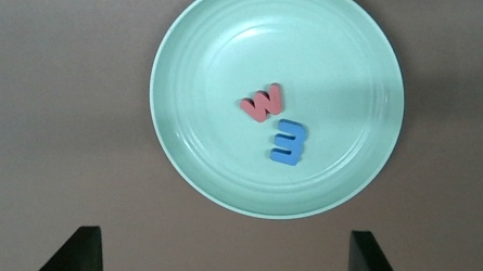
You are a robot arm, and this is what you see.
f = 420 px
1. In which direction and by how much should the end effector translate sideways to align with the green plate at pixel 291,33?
right 4.1 cm
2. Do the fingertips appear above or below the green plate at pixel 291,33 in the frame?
below
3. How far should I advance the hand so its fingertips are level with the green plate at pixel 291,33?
18.1 cm
